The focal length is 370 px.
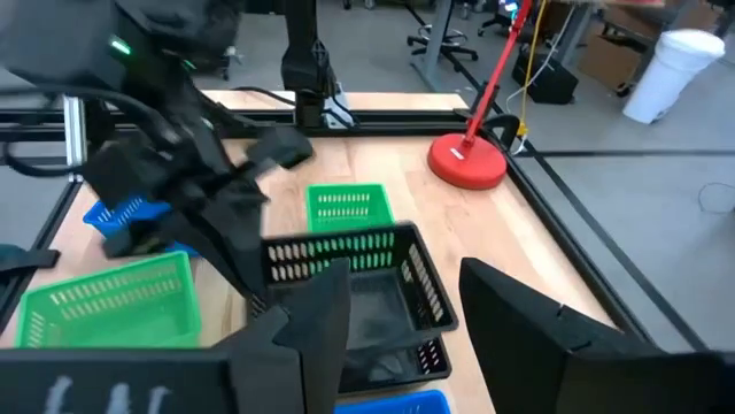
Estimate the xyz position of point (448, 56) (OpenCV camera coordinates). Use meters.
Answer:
(0.675, -1.296, 3.172)

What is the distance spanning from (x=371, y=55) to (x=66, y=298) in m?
3.05

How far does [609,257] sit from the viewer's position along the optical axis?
5.525 ft

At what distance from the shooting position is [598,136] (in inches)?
97.82

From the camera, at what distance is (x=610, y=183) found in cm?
210.3

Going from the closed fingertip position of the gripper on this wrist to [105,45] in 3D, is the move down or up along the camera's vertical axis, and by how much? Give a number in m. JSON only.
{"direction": "up", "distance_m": 0.113}

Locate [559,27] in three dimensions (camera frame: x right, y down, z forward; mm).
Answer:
(1615, -1538, 3126)

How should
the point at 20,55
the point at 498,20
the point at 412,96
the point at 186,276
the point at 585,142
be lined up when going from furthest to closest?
the point at 498,20
the point at 585,142
the point at 412,96
the point at 186,276
the point at 20,55

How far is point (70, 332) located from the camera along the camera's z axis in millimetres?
392

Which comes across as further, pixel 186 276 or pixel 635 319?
pixel 635 319

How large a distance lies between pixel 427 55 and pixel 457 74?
36.2 cm

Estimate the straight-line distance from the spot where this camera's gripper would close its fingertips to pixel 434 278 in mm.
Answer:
289

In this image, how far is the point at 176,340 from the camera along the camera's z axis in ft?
1.16

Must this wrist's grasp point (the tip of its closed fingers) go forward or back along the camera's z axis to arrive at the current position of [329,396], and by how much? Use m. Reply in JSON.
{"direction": "back", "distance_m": 0.032}

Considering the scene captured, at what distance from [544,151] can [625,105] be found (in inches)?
45.43

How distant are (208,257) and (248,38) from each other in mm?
3187

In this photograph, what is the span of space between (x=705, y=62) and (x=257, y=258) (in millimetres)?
3223

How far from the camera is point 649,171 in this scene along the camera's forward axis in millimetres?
2239

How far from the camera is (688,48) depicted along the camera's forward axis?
2.34 m

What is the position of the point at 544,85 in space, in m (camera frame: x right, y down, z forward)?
(1.282, -0.896, 2.701)

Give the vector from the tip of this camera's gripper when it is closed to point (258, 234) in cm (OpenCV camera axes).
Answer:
(-9.9, 0.2, 18.7)

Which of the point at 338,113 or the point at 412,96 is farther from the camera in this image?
the point at 412,96

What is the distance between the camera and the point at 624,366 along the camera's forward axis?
0.153ft

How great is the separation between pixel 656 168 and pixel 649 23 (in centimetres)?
127.8

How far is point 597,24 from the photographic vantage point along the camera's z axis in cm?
316.7

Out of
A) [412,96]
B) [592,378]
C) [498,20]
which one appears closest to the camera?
[592,378]

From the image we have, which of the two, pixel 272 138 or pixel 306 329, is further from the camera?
pixel 272 138
